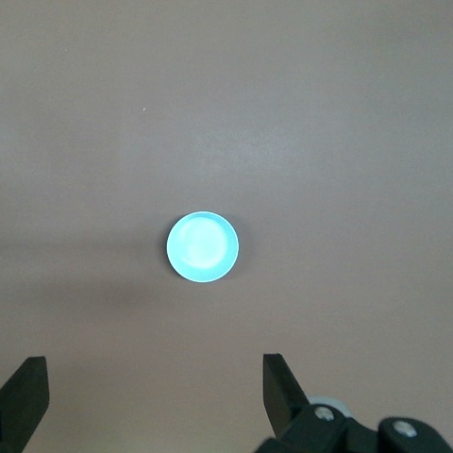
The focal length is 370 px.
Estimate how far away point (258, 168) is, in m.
0.642
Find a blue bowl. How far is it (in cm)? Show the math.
Pixel: (203, 240)
Edges: (167, 246), (238, 246)
Apparent size = 238 − 167 = 71 px
Actual size ≈ 12.2 cm
Distance = focal length × actual size / apparent size = 370 × 12.2 / 71 = 63.6 cm
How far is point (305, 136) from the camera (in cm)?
63.5
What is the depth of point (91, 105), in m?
0.630
